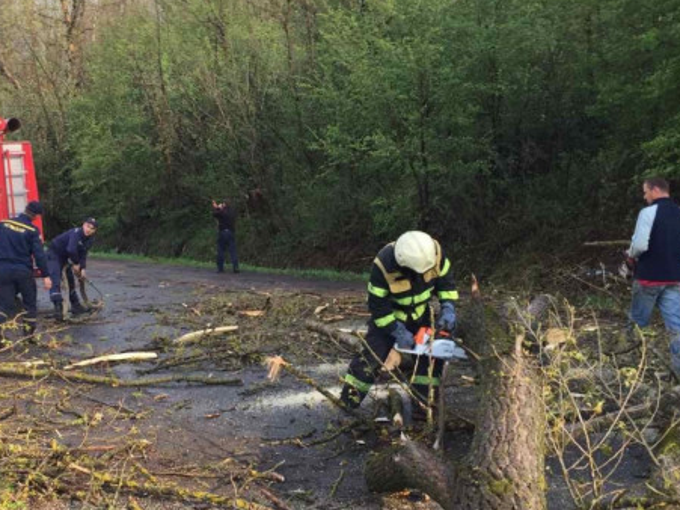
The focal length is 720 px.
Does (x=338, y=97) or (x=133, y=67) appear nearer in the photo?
(x=338, y=97)

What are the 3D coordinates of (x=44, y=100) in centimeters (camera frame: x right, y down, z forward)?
(-1042, -547, 2484)

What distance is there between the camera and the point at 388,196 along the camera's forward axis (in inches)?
569

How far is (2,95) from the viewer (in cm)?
2626

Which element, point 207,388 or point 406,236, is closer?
point 406,236

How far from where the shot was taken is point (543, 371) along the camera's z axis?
14.3ft

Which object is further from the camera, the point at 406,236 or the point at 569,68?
the point at 569,68

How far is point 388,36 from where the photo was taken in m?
13.7

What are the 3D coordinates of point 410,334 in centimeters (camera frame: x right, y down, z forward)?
(51, 58, 537)

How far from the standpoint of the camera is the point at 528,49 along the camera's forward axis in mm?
12192

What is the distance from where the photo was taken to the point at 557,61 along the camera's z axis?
12595 mm

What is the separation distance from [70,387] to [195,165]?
573 inches

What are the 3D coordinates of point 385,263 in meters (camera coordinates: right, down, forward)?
(0.32, 0.06, 5.32)

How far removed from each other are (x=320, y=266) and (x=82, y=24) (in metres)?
18.0

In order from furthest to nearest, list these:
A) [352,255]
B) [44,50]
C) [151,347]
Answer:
[44,50]
[352,255]
[151,347]

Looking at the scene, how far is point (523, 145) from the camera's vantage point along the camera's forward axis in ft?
43.6

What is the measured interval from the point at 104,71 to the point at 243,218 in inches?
316

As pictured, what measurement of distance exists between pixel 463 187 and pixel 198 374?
753 cm

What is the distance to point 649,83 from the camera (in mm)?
10487

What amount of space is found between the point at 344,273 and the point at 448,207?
2446 millimetres

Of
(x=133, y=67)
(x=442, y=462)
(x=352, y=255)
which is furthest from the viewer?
(x=133, y=67)

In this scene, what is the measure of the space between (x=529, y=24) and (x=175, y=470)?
10.0 m

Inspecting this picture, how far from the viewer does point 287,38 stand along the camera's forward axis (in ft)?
56.2
